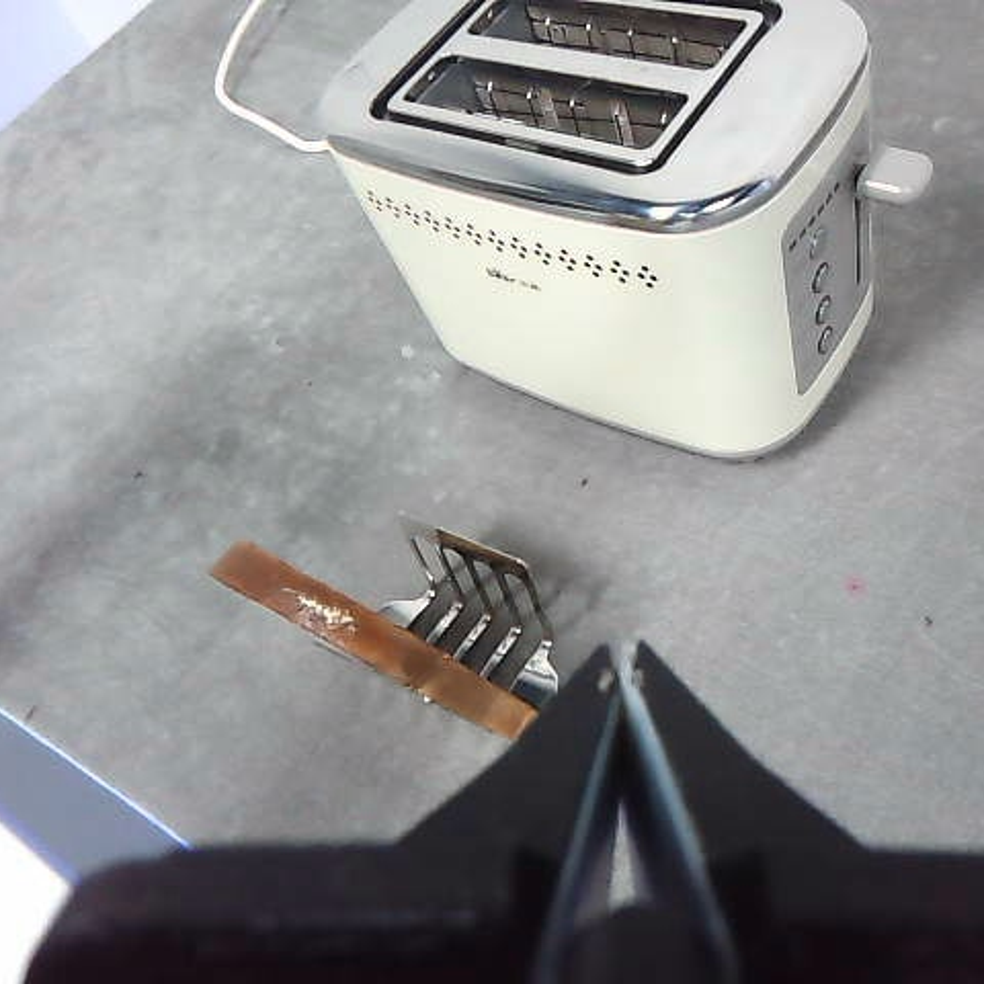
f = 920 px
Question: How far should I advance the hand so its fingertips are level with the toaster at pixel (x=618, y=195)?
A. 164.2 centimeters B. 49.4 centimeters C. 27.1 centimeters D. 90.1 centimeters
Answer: C

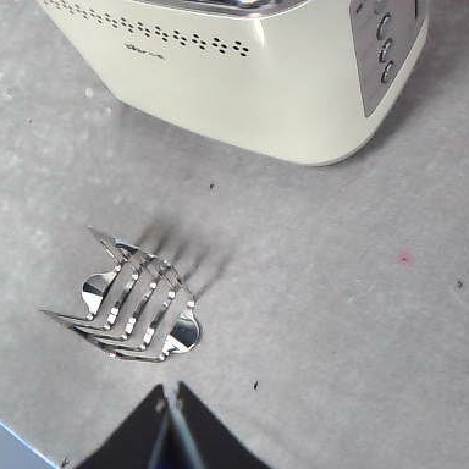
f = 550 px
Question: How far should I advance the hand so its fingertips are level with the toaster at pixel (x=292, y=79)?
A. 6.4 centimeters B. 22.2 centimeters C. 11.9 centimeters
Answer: B

